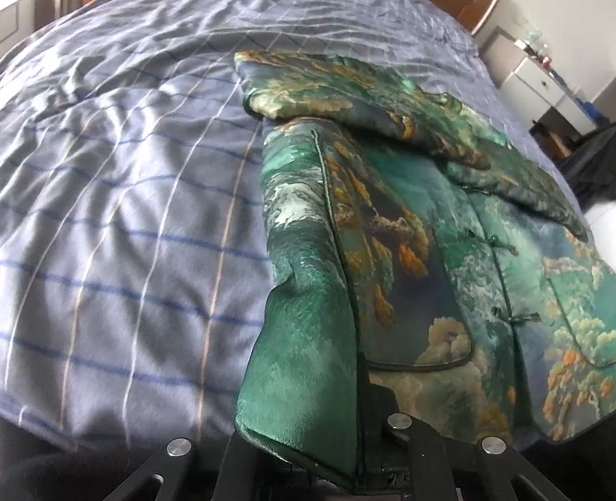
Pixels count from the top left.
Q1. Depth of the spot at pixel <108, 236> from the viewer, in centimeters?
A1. About 19 cm.

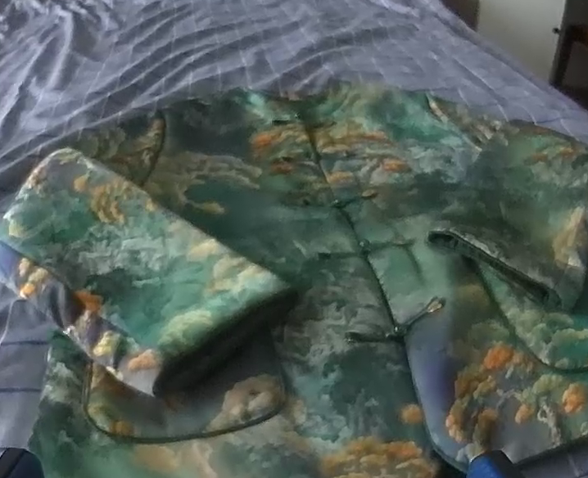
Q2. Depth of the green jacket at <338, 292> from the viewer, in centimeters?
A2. About 40 cm.

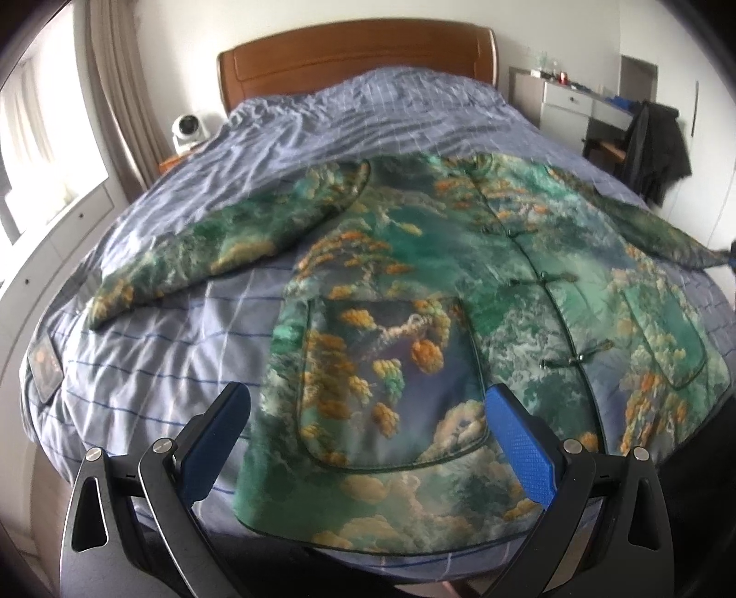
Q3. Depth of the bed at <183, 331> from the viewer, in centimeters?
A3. About 30 cm.

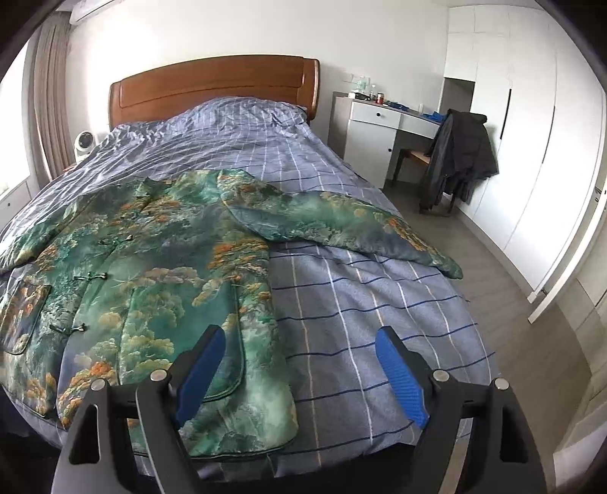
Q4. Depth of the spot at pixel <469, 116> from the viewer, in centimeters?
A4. About 116 cm.

